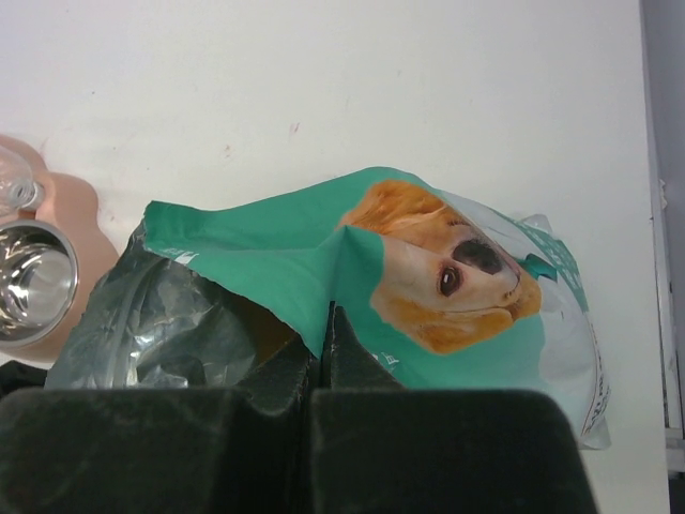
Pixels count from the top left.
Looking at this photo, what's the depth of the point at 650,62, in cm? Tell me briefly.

In this image, the depth of the point at 650,62 is roughly 47.6 centimeters.

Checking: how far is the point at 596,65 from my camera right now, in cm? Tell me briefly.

The point at 596,65 is at a depth of 47.6 centimeters.

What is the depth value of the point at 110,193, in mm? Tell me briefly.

Seen from the camera, the point at 110,193 lies at a depth of 496 millimeters.

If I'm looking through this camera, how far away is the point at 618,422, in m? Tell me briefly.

The point at 618,422 is at a depth of 0.407 meters.

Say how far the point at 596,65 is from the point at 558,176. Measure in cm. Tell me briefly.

The distance from the point at 596,65 to the point at 558,176 is 14.3 centimeters.

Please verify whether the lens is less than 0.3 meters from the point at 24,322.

no

